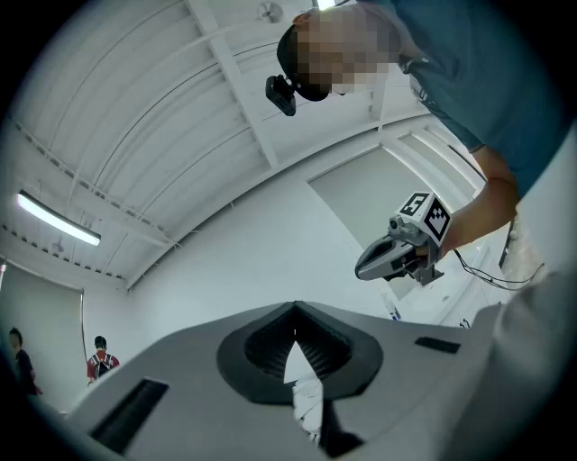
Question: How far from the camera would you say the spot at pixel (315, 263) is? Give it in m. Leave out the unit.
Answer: 1.13

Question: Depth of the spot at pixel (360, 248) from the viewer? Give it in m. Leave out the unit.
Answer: 1.08

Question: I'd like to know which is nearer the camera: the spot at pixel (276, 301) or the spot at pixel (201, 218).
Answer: spot at pixel (276, 301)

